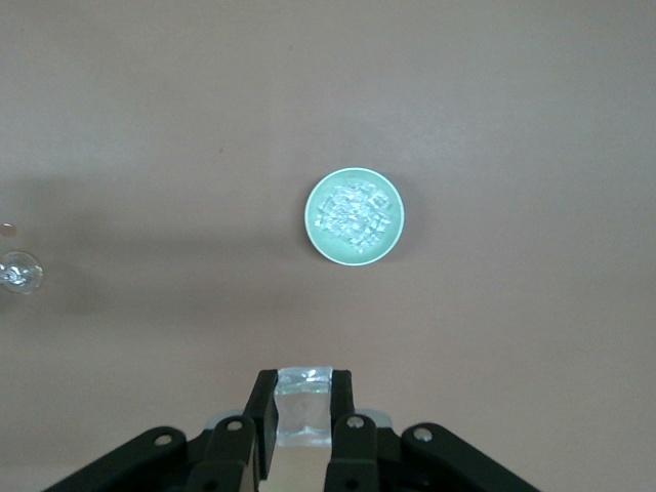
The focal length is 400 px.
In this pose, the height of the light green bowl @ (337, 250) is 1.7 inches.
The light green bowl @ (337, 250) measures 5.4 inches across.
